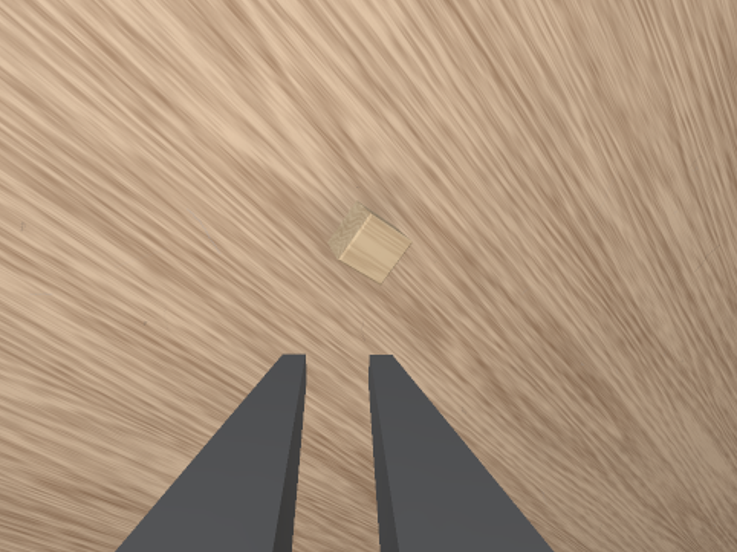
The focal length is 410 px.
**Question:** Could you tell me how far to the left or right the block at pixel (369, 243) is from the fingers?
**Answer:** Right 0.6 in.

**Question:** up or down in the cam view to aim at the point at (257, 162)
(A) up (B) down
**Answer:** (A) up

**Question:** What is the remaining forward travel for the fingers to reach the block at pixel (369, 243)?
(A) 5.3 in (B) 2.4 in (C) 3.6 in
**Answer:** (C) 3.6 in

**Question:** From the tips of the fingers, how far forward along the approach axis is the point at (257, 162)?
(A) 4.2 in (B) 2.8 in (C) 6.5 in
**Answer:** (A) 4.2 in

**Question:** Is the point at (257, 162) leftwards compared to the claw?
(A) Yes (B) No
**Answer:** (A) Yes

